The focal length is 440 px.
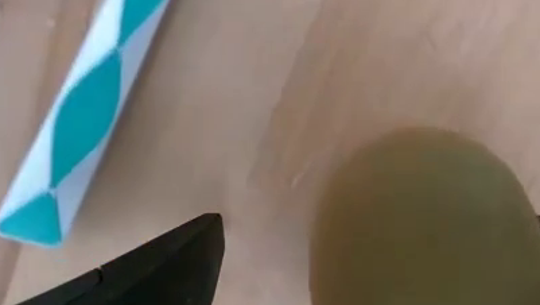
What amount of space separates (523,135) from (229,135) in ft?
0.25

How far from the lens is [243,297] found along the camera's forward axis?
119mm

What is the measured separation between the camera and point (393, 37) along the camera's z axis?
102 millimetres

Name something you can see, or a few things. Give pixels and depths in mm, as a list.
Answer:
- brownish-green kiwi (428, 257): 79 mm

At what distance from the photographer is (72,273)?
4.61 inches

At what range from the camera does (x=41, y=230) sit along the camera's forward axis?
106mm

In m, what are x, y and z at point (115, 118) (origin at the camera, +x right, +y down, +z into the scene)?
(-0.034, -0.008, 0.102)

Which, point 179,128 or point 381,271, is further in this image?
point 179,128

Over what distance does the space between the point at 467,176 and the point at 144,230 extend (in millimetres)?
78

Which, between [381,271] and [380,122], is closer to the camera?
[381,271]

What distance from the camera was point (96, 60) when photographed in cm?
9.8

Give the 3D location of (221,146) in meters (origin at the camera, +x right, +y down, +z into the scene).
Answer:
(-0.011, -0.001, 0.109)

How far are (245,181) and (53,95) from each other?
0.05 meters

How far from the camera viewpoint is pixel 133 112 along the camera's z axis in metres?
0.11

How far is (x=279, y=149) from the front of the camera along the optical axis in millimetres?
109

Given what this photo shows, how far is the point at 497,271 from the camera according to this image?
7.8 centimetres

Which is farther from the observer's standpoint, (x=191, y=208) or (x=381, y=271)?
(x=191, y=208)

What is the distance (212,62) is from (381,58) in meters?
0.04
